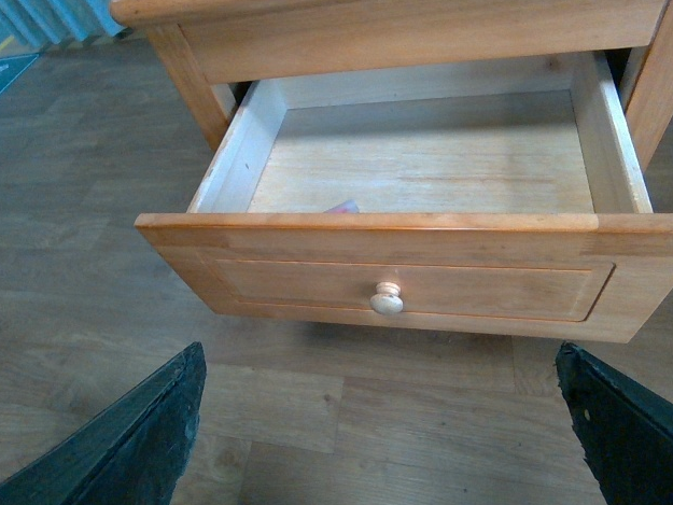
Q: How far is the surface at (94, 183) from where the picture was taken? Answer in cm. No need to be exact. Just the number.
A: 108
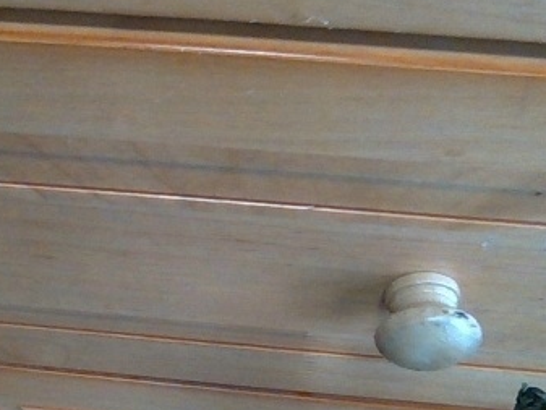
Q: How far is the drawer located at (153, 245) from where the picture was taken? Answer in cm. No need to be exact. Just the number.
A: 16
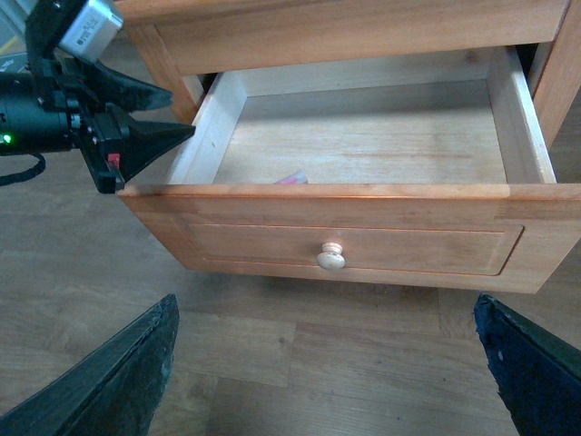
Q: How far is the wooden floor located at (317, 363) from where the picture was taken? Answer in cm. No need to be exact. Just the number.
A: 60
